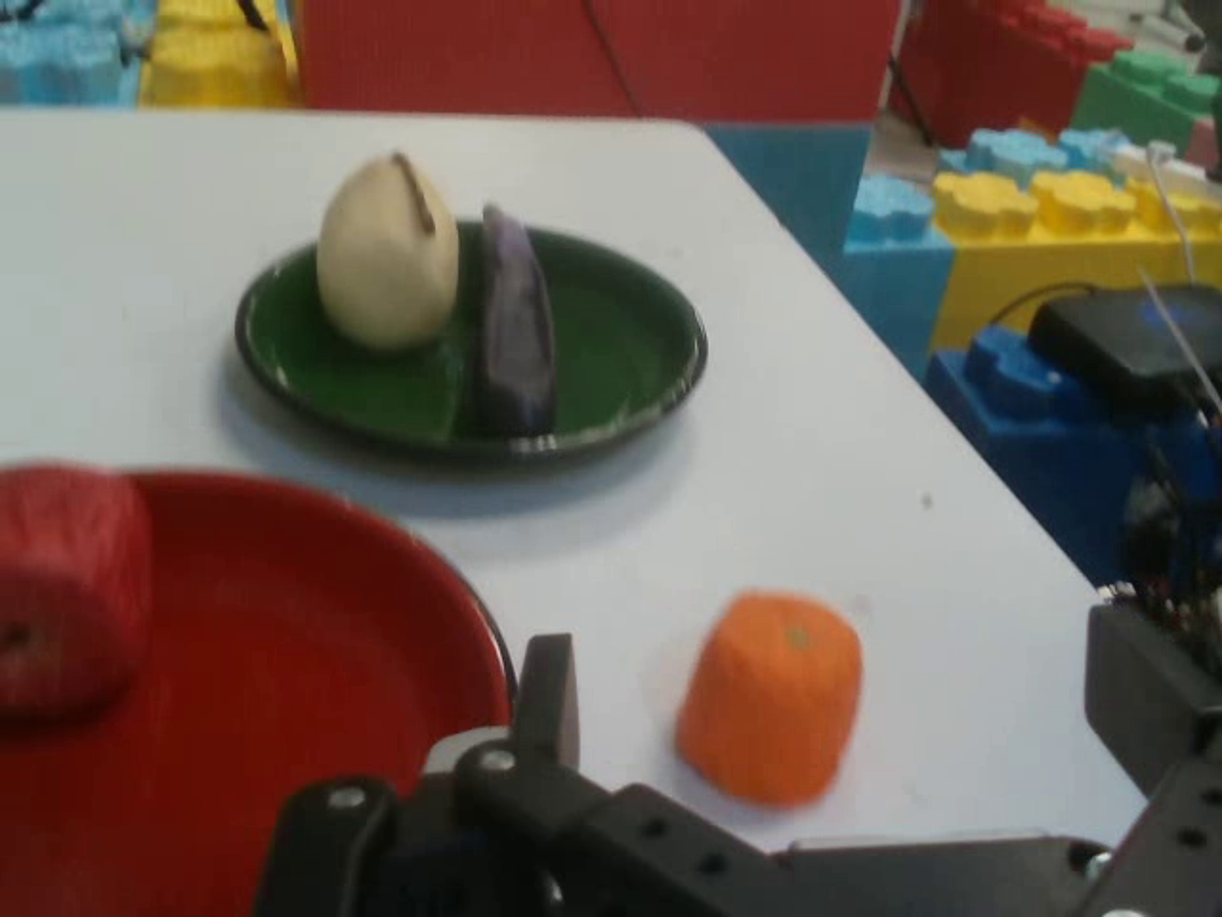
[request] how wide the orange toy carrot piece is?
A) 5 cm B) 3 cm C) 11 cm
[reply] A)
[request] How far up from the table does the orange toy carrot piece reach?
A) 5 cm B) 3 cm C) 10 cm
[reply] A)
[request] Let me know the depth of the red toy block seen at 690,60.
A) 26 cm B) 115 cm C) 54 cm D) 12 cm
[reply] B)
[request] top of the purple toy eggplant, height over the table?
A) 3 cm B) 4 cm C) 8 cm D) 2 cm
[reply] B)
